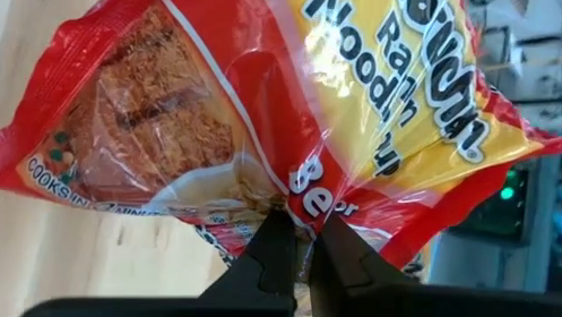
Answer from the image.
(1) At what distance from the camera does pixel 536,179 appear (cm)?
Solution: 232.0
(2) Is pixel 281,196 less than 6 centimetres out from the lens? True or false?
Solution: False.
(3) Checking: how far is pixel 141,41 from my camera right now (cm)?
Solution: 8.8
(4) How far away does pixel 285,275 sit from the point where this was shot (cm)?
Solution: 6.6
(5) From this vantage point, how far off is pixel 156,284 (cm)?
Solution: 27.0
